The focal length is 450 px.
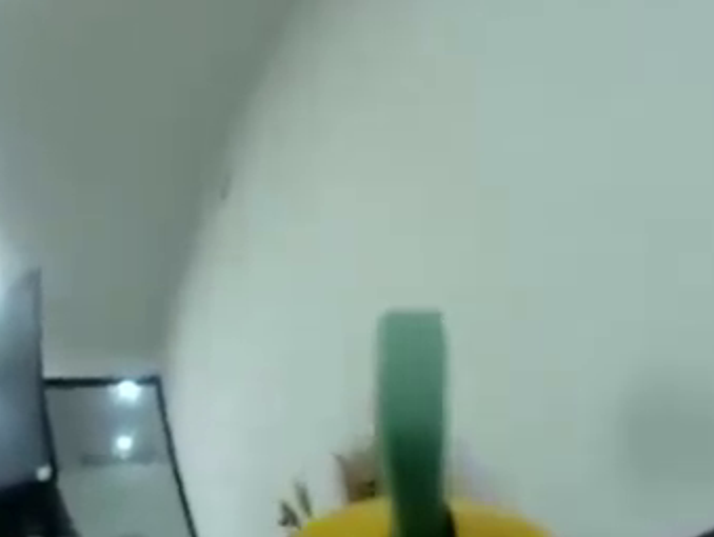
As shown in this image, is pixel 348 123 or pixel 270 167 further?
pixel 270 167

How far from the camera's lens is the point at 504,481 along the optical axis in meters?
0.582

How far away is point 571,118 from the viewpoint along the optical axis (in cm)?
52.9

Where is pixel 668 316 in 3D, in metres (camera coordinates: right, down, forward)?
(0.351, 0.053, 0.410)

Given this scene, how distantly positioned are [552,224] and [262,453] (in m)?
1.130

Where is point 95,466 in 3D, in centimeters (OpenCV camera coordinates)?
(-159.3, 111.4, 209.5)

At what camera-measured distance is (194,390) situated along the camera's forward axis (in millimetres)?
1951

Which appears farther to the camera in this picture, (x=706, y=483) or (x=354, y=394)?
(x=354, y=394)

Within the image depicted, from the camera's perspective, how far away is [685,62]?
387mm

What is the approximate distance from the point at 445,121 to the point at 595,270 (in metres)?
0.382

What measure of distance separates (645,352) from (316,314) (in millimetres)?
741

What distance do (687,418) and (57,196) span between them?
81.33 inches

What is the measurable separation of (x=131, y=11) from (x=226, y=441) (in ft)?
5.182

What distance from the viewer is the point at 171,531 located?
2047mm

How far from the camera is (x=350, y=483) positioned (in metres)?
0.748

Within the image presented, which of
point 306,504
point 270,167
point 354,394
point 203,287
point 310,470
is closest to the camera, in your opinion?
point 306,504

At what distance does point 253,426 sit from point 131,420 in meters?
1.585

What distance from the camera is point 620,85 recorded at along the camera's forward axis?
0.467m

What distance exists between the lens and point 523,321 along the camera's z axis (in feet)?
1.903

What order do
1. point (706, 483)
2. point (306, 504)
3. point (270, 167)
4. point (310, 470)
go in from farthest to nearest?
point (270, 167) → point (310, 470) → point (306, 504) → point (706, 483)

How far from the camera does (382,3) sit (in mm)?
934

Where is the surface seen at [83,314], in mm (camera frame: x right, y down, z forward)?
(-1506, 226, 2071)

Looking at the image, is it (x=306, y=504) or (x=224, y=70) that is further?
(x=224, y=70)
